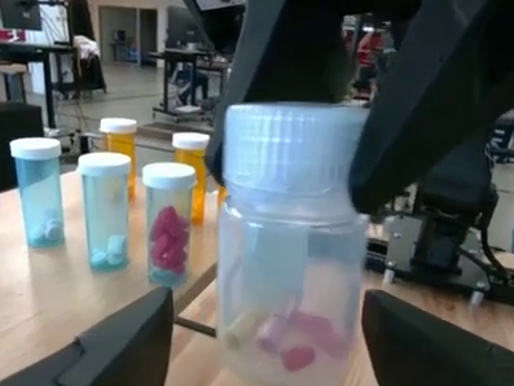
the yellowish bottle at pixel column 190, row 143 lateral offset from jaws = left: 4.3 centimetres
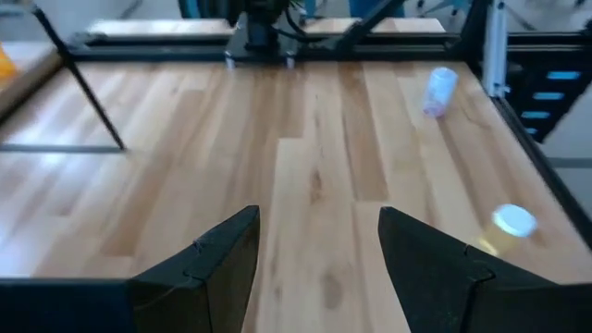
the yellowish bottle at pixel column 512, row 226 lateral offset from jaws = right: 16.5 centimetres
